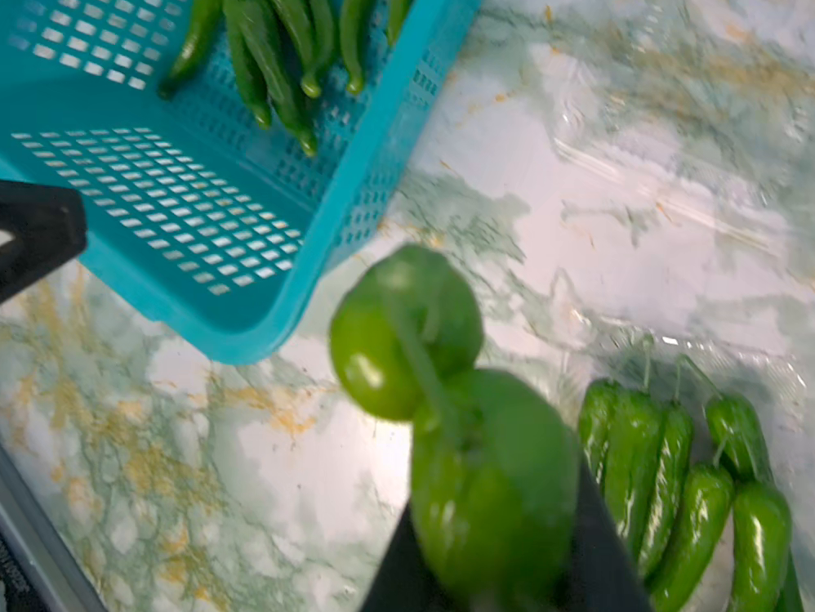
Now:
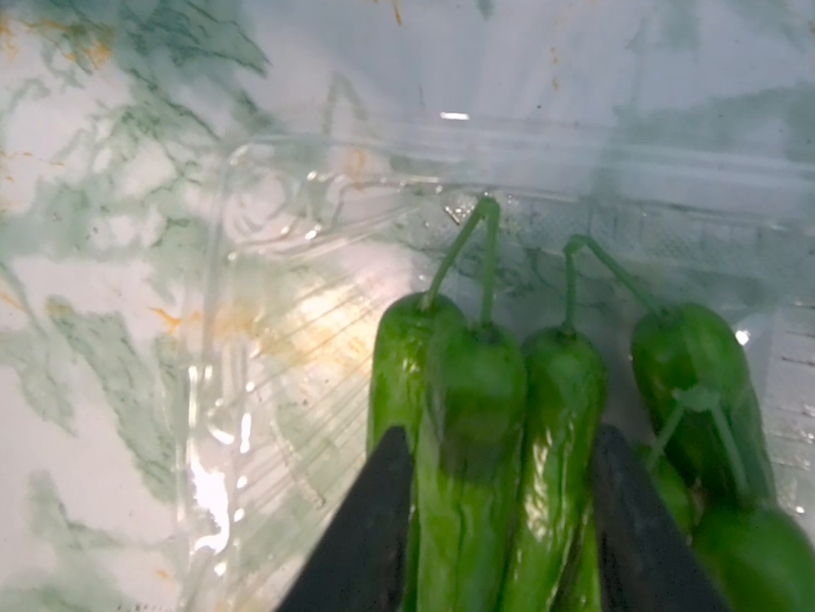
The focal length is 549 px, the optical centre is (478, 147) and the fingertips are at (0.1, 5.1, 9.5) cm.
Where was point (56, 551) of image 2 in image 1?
[368, 520]
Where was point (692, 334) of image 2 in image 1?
[732, 407]
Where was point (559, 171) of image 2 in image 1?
[670, 325]
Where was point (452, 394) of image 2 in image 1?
[628, 420]
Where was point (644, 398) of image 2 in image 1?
[711, 434]
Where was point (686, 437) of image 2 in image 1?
[730, 452]
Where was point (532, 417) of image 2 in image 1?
[661, 436]
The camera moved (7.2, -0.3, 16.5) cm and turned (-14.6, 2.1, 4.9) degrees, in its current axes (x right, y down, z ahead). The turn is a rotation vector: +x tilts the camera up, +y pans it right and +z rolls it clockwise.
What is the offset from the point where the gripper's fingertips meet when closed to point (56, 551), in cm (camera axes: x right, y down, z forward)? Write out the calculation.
In image 1: (368, 520)
Lens distortion: small
With the camera's turn undone = (368, 520) rotated by (14.6, -2.1, -4.9) degrees = (385, 352)
Shift in x = 385 - 56 = 329 px
Pixels from centre = 385 - 478 = -93 px
Depth = (focal length * move right - pixels from centre * move ahead) / shift = (549 * 7.2 - (-93) * 16.5) / 329 = (3952.8 - (-1534.5)) / 329 = 5487.3 / 329 = 16.7 cm
Right of the camera: about -12.9 cm
Down from the camera: about 11.5 cm
From the fingertips = (right, down, depth) - fingertips = (-12.9, 11.5, 16.7) - (0.1, 5.1, 9.5) = (-13.0, 6.4, 7.2) cm
Is that point where the fingertips would close? no
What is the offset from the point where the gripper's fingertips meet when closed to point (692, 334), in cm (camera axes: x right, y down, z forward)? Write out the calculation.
In image 1: (732, 407)
Lens distortion: small, but non-square pixels can throw off triangulation
Estimated depth: about 11.6 cm
Right of the camera: about 4.5 cm
Down from the camera: about 3.7 cm
From the fingertips = (right, down, depth) - fingertips = (4.5, 3.7, 11.6) - (0.1, 5.1, 9.5) = (4.4, -1.4, 2.1) cm
Is that point where the fingertips would close? no
